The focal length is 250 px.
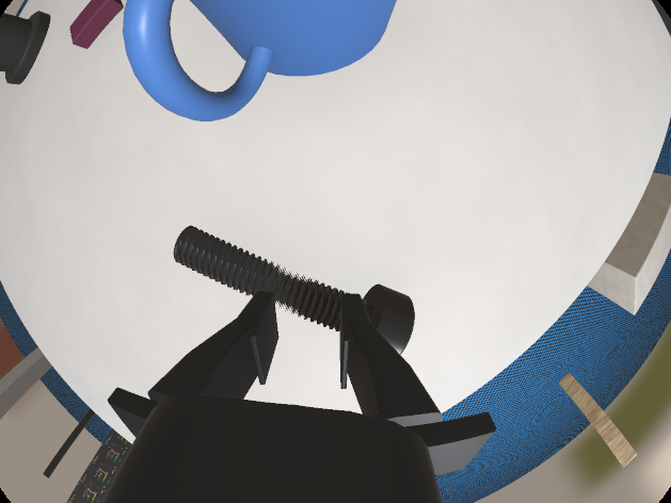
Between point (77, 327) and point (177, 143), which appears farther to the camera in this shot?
point (77, 327)

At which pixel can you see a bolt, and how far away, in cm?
(317, 303), 11.1 cm

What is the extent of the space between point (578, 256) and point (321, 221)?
192 millimetres

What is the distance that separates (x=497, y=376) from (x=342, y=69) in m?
1.590

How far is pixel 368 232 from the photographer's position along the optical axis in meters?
0.127

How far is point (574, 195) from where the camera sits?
0.118 meters

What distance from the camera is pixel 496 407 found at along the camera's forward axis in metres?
1.220

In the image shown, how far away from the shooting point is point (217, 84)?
4.05 inches

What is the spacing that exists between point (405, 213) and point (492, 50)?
11.5 cm

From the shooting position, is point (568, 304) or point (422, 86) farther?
point (568, 304)

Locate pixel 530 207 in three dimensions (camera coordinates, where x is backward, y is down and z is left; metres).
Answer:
(-0.121, -0.027, -0.118)

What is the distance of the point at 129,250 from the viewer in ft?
0.424

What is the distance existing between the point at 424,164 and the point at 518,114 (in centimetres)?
7.3

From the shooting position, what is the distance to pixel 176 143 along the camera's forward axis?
0.111 metres

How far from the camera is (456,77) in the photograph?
0.333 ft

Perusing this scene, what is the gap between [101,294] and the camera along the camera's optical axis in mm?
140

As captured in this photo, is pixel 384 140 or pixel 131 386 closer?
pixel 384 140

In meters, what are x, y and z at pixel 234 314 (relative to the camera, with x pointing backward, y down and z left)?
(-0.141, 0.038, 0.061)
